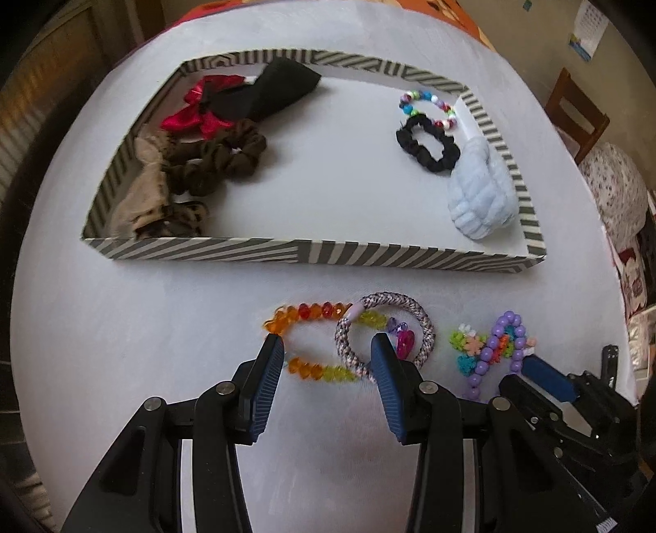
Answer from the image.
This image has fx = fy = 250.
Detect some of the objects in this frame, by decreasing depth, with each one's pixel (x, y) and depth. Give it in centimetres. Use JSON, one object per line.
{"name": "colorful beaded bracelet", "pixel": [405, 105], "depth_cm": 21.0}
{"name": "black scrunchie", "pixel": [451, 153], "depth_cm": 18.3}
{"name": "purple beaded bracelet", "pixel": [509, 323], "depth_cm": 14.2}
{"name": "light blue scrunchie", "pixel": [483, 200], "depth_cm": 13.9}
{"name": "colorful beaded bracelet", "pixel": [507, 339], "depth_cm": 13.9}
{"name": "colorful beaded bracelet", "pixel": [283, 316], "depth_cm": 13.7}
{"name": "brown scrunchie", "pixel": [198, 168], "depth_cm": 13.6}
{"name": "colorful beaded bracelet", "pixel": [350, 360], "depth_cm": 12.4}
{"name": "striped cardboard box", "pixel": [204, 249], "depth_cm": 12.2}
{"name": "beige bow scrunchie", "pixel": [146, 201], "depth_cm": 10.1}

